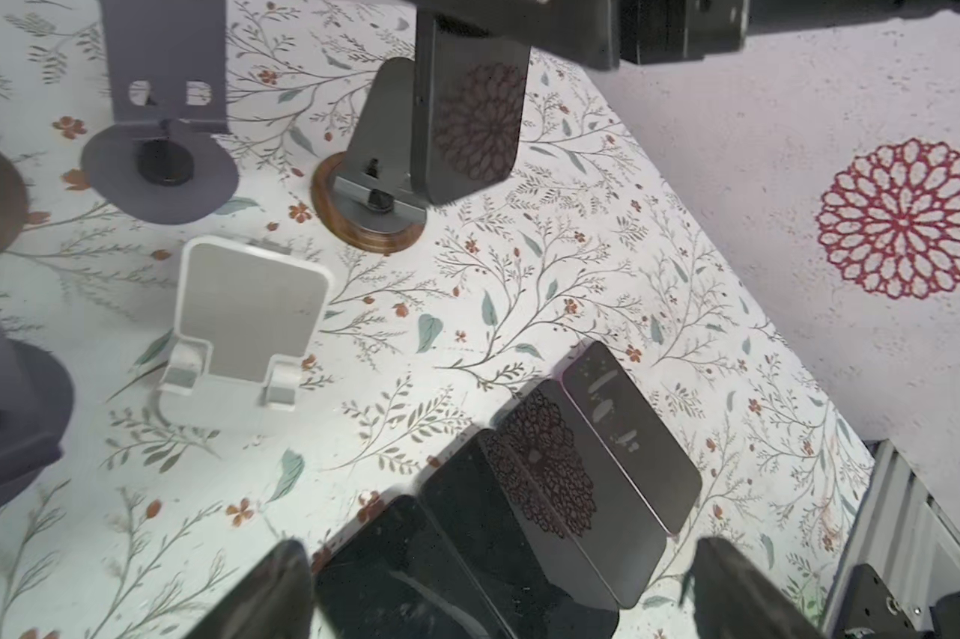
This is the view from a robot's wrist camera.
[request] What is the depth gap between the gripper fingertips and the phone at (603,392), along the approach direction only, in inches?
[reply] 10.8
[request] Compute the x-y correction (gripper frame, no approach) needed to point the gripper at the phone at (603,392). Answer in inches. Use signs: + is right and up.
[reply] 3.3, -7.1
